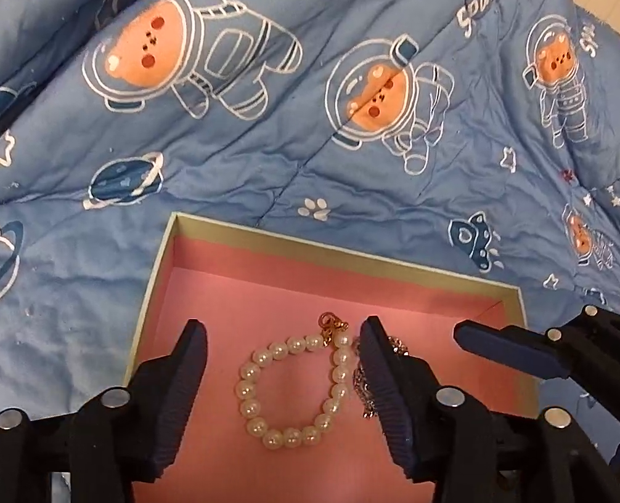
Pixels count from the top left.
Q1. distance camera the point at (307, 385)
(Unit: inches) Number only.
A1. 7.3

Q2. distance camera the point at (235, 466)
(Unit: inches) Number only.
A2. 6.1

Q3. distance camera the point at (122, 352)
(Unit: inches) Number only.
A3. 6.4

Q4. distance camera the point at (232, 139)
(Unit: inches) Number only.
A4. 8.4

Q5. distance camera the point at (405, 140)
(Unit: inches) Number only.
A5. 9.8

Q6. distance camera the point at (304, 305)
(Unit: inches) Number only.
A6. 8.2

